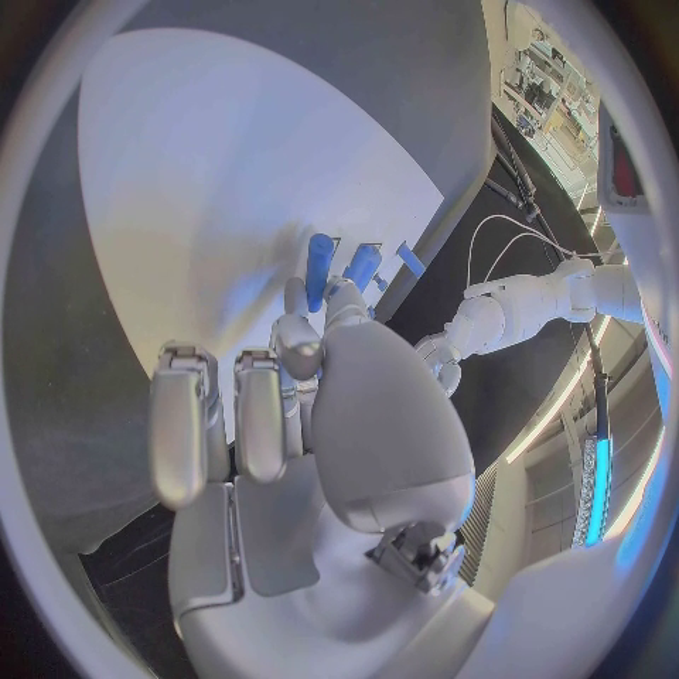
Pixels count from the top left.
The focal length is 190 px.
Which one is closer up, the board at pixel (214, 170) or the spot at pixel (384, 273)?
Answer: the board at pixel (214, 170)
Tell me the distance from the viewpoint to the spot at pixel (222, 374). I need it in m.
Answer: 0.150 m
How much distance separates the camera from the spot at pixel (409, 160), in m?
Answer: 0.129 m
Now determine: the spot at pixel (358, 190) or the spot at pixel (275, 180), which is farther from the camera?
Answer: the spot at pixel (358, 190)
